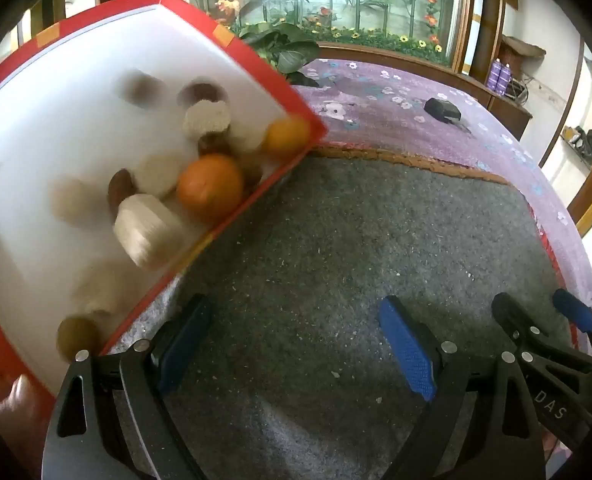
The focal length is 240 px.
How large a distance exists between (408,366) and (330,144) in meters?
0.182

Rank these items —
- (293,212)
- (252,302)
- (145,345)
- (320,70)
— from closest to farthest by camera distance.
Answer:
1. (145,345)
2. (252,302)
3. (293,212)
4. (320,70)

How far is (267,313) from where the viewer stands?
11.4cm

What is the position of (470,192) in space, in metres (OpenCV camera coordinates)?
(0.162, -0.044, 0.171)

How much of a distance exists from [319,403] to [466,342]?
91 mm

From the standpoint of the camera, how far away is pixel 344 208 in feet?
0.515

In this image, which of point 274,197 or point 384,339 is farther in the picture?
point 274,197

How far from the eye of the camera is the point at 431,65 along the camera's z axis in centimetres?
85.4

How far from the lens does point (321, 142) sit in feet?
0.647

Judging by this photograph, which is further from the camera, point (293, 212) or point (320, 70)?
point (320, 70)

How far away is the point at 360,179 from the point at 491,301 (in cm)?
13.5

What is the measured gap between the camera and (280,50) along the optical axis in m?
0.257

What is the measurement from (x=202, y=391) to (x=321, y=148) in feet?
0.635

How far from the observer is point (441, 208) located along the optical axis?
16.0 centimetres

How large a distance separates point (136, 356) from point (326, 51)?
1.303m

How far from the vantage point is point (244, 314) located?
114 mm

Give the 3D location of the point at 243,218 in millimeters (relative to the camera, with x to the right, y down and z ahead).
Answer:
(-34, -14, 150)

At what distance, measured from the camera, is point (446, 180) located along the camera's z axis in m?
0.177

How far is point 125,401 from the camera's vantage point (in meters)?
0.076

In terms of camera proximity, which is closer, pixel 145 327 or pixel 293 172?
pixel 145 327

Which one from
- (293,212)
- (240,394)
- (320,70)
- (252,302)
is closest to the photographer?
(240,394)

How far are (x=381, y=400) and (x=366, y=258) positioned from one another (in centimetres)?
8.1

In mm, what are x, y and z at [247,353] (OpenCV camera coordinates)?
(-23, 55, 102)
